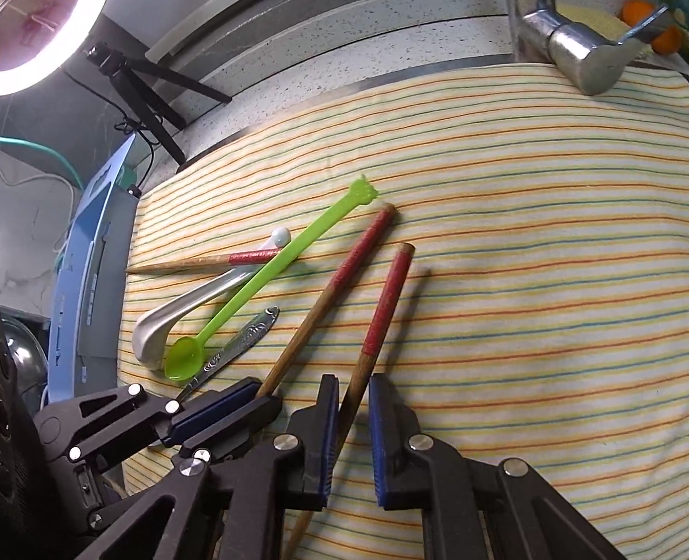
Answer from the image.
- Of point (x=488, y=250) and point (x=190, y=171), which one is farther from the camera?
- Point (x=190, y=171), by depth.
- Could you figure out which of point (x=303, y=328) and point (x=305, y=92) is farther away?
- I think point (x=305, y=92).
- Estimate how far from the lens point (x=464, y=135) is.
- 138 mm from the camera.
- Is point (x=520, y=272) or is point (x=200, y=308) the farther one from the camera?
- It would be point (x=200, y=308).
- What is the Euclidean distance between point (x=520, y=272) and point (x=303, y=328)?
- approx 98 mm
